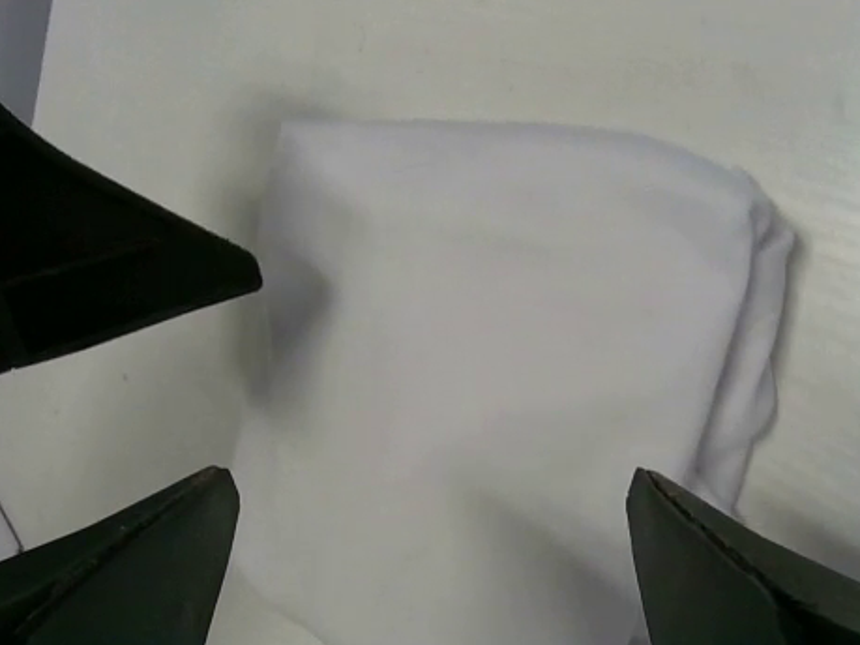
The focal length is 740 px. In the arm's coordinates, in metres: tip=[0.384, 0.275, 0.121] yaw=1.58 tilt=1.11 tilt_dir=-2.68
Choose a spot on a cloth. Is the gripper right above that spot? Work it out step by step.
Cloth: at (521, 315)
Where the gripper would land: (665, 473)
Error right in the picture ≈ -0.050 m
Error up in the picture ≈ 0.053 m
Picture right, in the arm's axes = (cos(yaw), sin(yaw)) = (cos(1.58), sin(1.58)) = (-0.009, 1.000)
Picture up, in the arm's axes = (-sin(yaw), cos(yaw)) = (-1.000, -0.009)
Move = error right × picture right + error up × picture up = -0.050 × (-0.009, 1.000) + 0.053 × (-1.000, -0.009) = (-0.053, -0.050) m
Goal = tip + move = (0.384, 0.275) + (-0.053, -0.050) = (0.331, 0.225) m
Distance to move = √((-0.053)² + (-0.050)²) = 0.073 m
Lined up (within 0.02 m)? 0.073 ≥ 0.02, so no
